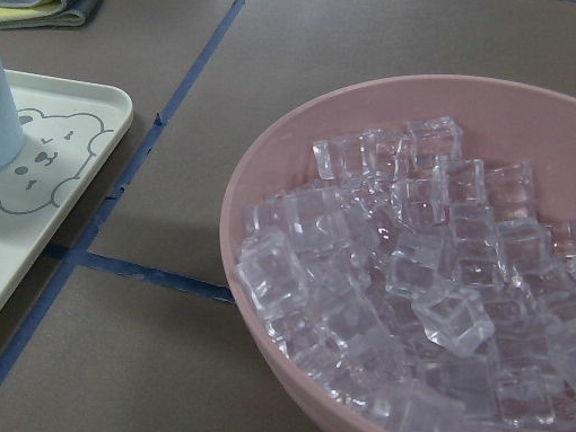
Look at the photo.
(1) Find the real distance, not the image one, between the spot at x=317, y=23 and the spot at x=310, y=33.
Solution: ~0.019 meters.
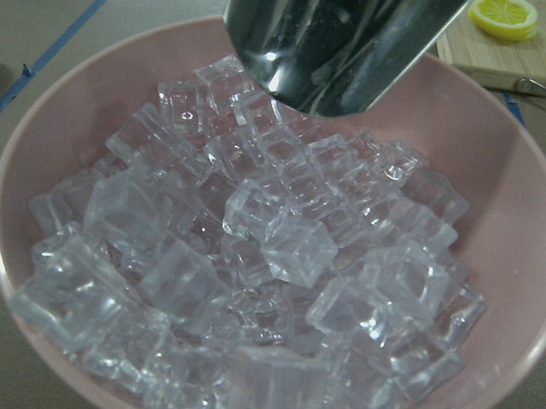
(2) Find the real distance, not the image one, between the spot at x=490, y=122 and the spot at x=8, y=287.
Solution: ~0.199 meters.
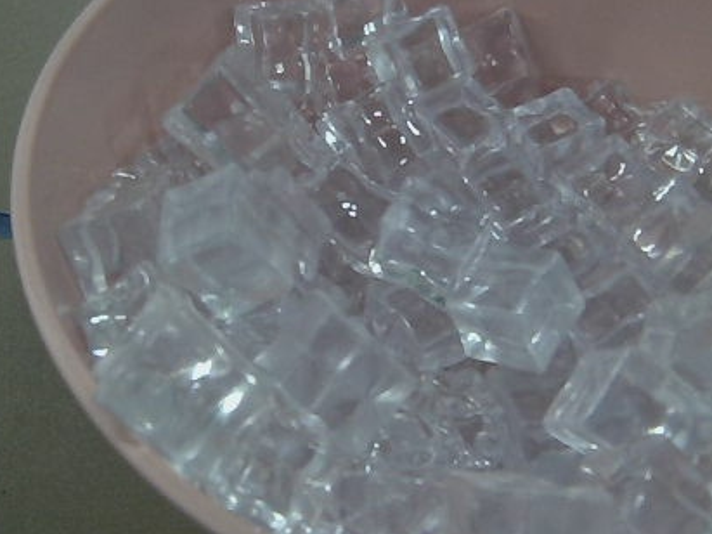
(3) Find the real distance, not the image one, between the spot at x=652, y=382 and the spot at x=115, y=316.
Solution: ~0.112 meters.
